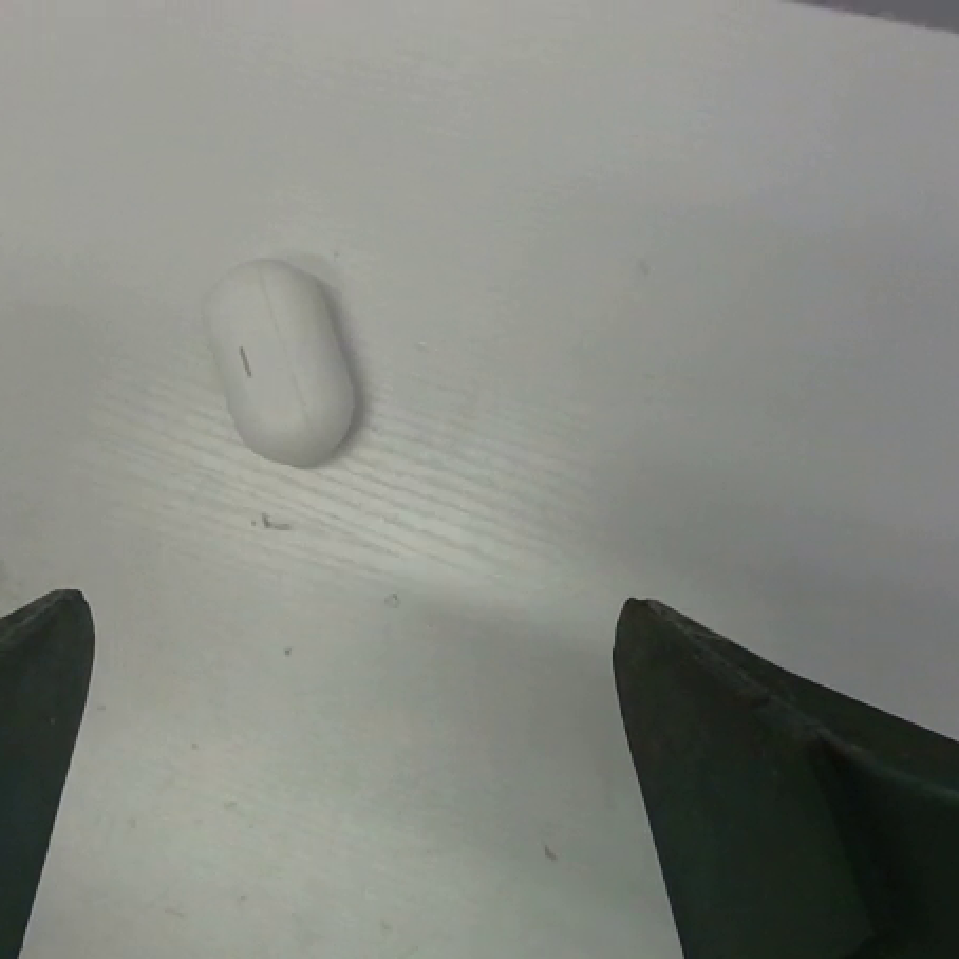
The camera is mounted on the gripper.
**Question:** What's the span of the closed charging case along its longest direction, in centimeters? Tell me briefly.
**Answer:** It measures roughly 6.8 centimetres.

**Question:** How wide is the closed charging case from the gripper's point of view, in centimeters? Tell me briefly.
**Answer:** 4.1 centimetres or so.

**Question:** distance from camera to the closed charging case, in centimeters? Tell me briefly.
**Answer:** The closed charging case sits about 28.6 centimetres away.

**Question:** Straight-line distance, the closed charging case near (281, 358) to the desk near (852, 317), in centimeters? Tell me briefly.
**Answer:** Close to 17.1 centimetres.

